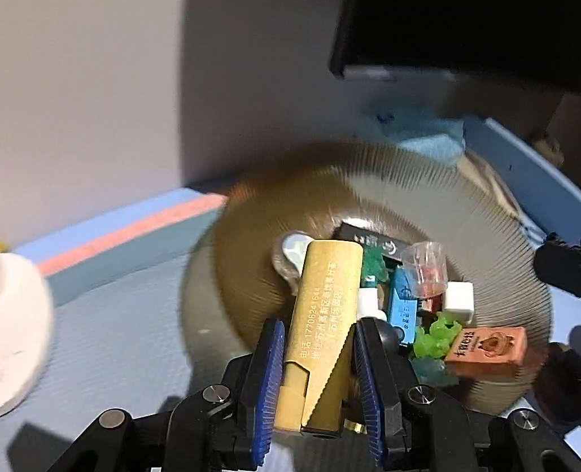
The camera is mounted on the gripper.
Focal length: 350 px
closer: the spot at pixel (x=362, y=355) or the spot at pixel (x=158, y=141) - the spot at pixel (x=362, y=355)
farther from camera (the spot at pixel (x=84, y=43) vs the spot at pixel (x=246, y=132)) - the spot at pixel (x=246, y=132)
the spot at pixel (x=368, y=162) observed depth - 327 mm
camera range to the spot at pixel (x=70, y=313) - 229 mm
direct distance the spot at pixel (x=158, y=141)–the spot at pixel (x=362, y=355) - 274 mm
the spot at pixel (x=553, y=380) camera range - 228 mm
